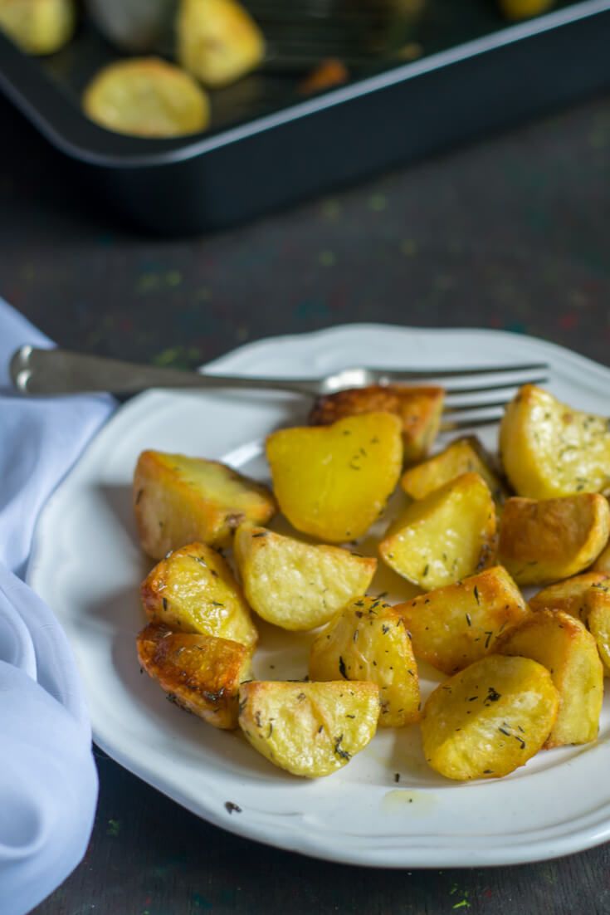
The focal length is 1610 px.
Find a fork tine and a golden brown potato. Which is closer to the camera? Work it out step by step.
Fork tine: pixel (462, 371), depth ≈ 58.4 cm
Golden brown potato: pixel (192, 502), depth ≈ 50.9 cm
Comparison: 50.9 < 58.4
Closer: golden brown potato
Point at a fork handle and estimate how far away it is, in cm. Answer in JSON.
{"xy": [124, 376], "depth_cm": 57.1}
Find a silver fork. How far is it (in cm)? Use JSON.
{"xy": [142, 379], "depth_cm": 57.1}
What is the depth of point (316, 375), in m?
0.59
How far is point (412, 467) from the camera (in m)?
0.56
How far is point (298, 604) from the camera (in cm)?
49.1
